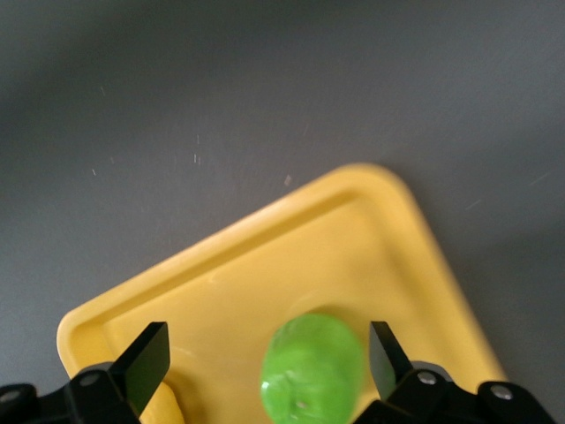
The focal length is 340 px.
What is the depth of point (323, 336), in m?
0.222
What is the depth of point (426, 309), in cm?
24.2
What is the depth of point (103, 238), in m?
0.309
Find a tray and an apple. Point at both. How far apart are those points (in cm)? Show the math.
Tray: at (266, 256), depth ≈ 27.3 cm
Apple: at (311, 366), depth ≈ 20.0 cm
Difference in the image plane ≈ 6.3 cm
Depth difference = 27.3 - 20.0 = 7.3 cm
Straight-line distance = √(difference in the image plane² + depth difference²) = √(6.3² + 7.3²) = 9.6 cm
